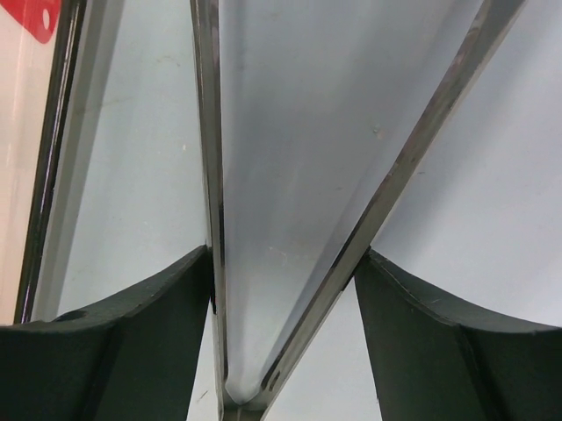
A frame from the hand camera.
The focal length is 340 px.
What's the camera's distance to the surface at (279,65) in mm? A rough figure will do.
120

Q: distance between the surface at (507,67) and the surface at (285,46) in mm? A rough figure will do.
79

How far does the surface at (370,190) lie from the point of view of this shot in mm? A rough figure will do.
139

